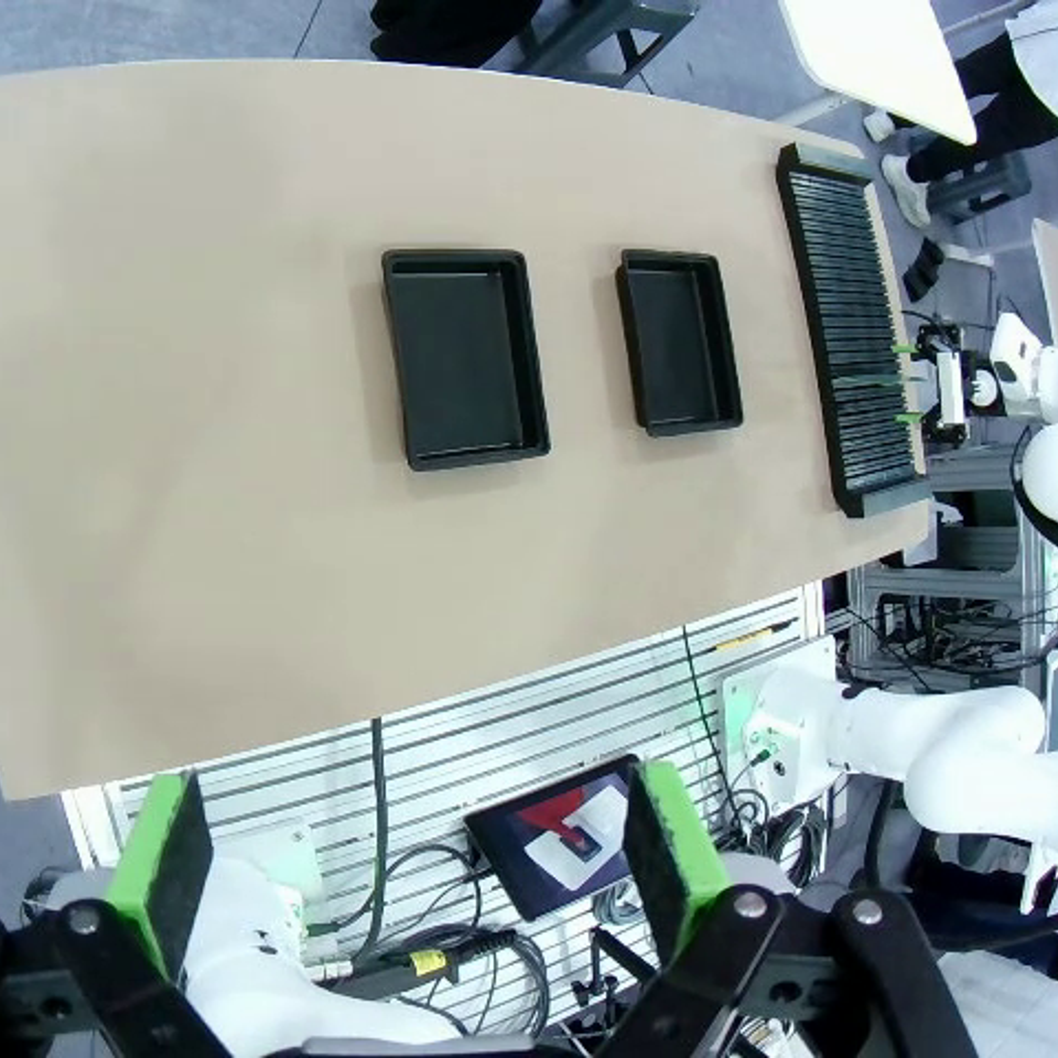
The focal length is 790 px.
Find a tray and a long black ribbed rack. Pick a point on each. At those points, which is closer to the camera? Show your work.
Tray: pixel (457, 303), depth ≈ 69.5 cm
Long black ribbed rack: pixel (821, 186), depth ≈ 87.8 cm
Compare the depths: 69.5 < 87.8
Closer to the camera: tray
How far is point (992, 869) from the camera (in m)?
2.208
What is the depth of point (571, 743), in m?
0.918
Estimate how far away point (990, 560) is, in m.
1.981
